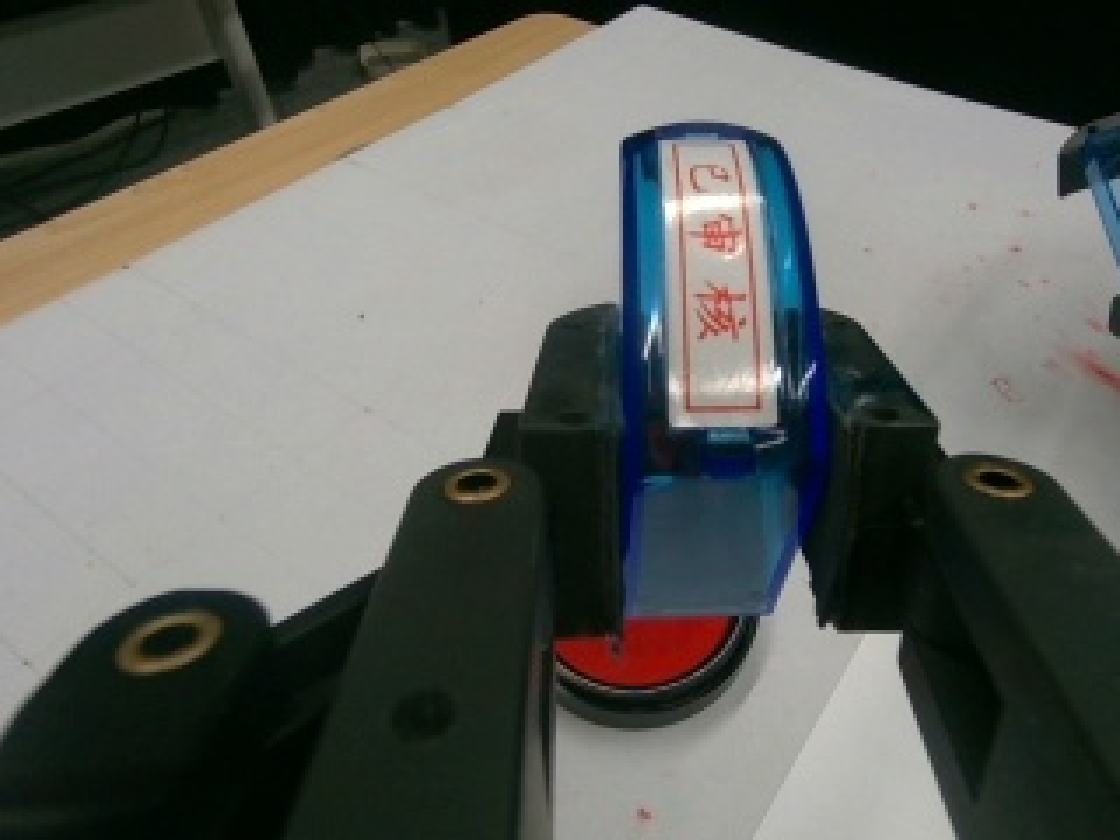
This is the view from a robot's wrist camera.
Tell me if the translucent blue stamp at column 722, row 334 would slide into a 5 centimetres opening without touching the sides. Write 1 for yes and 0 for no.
1
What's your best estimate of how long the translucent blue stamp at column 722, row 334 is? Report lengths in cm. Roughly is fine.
roughly 7 centimetres
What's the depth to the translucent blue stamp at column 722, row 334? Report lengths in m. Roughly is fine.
roughly 0.09 metres
